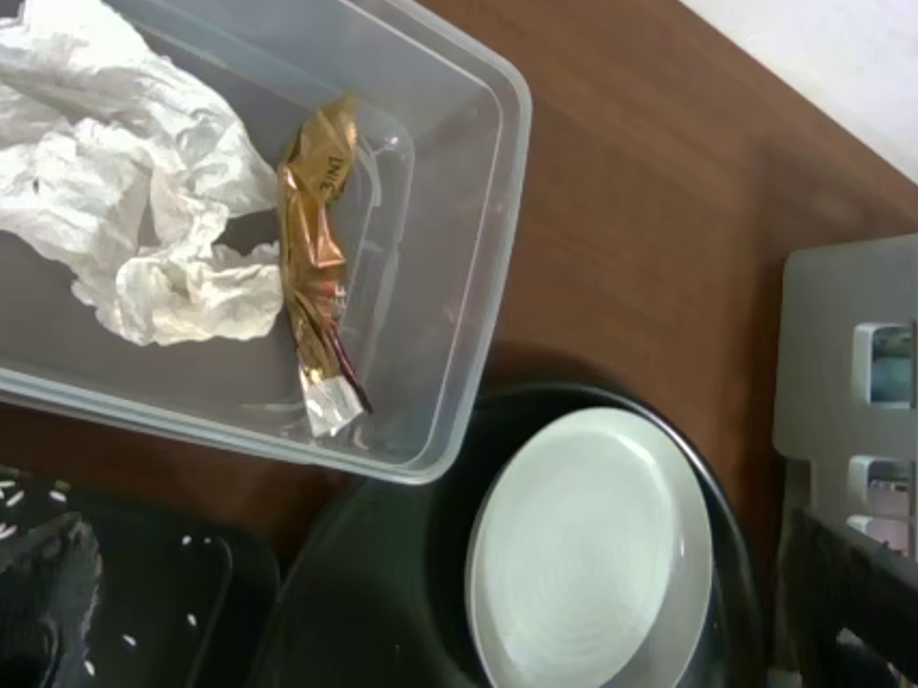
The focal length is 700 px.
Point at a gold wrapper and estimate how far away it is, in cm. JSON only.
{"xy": [317, 168], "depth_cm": 32.8}
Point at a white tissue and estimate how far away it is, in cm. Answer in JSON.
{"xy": [67, 132], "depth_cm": 26.3}
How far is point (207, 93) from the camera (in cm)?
32.7
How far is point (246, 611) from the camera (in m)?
0.317
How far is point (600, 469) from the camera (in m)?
0.436
